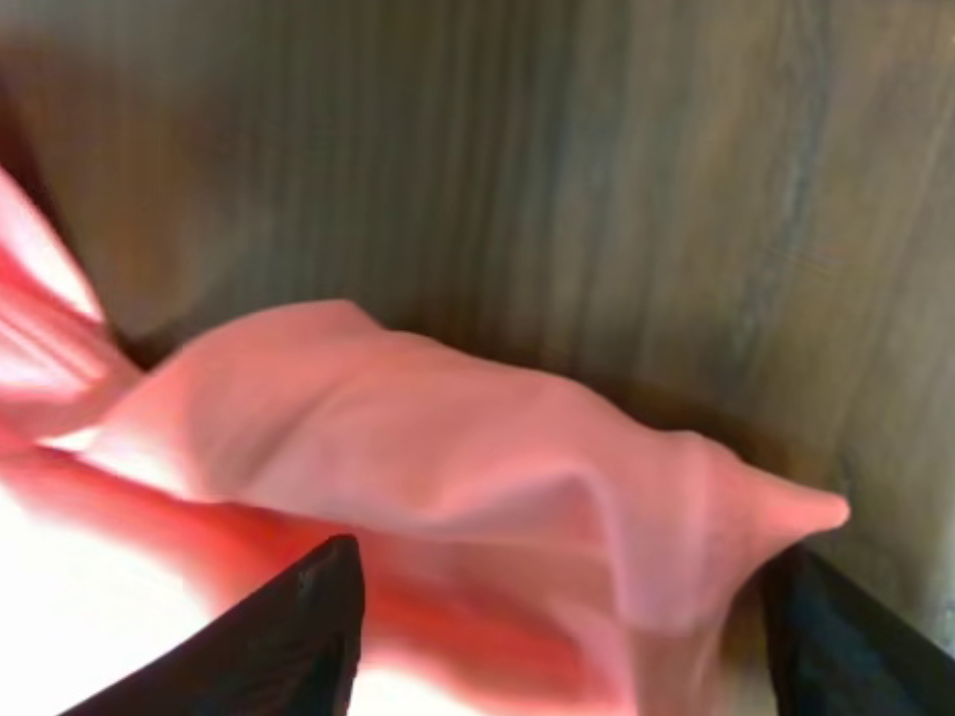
Question: Give me the in-plane correction for aiming the gripper at the pink cloth at pixel (564, 528).
Answer: Jog 0.000 m right and 0.013 m up.

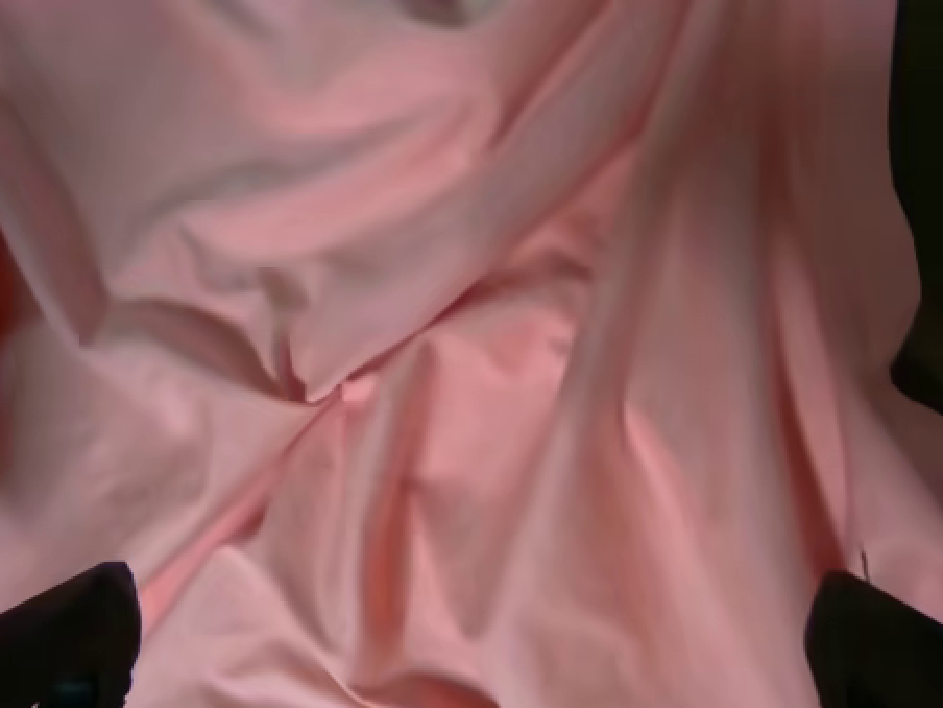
Question: Give me the in-plane correction for aiming the gripper at the pink cloth at pixel (399, 293).
Answer: Jog 0.022 m left and 0.012 m up.

